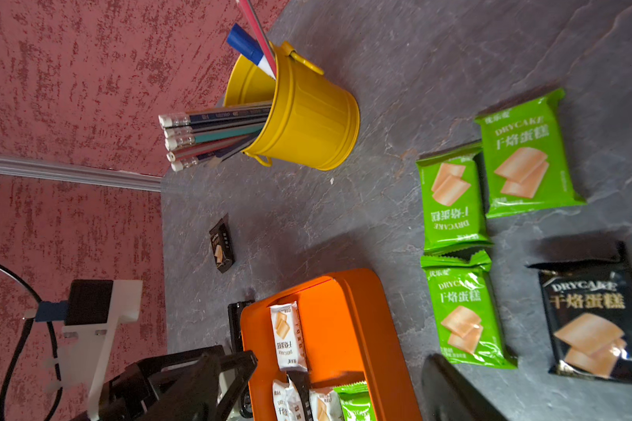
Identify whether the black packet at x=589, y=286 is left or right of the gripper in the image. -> right
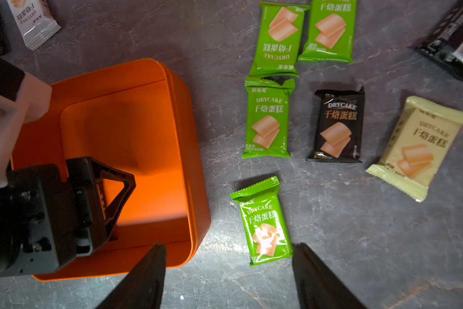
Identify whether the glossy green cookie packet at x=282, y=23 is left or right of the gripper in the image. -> right
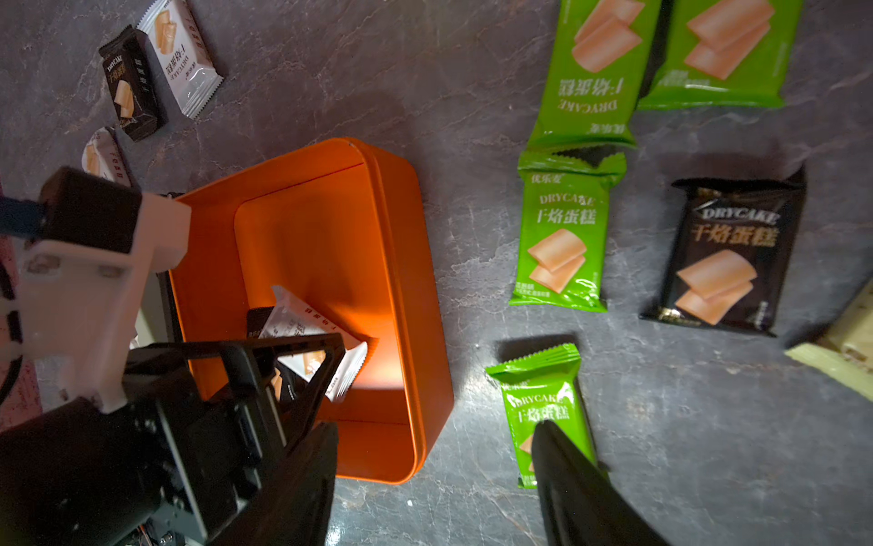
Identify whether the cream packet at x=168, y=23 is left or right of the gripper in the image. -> left
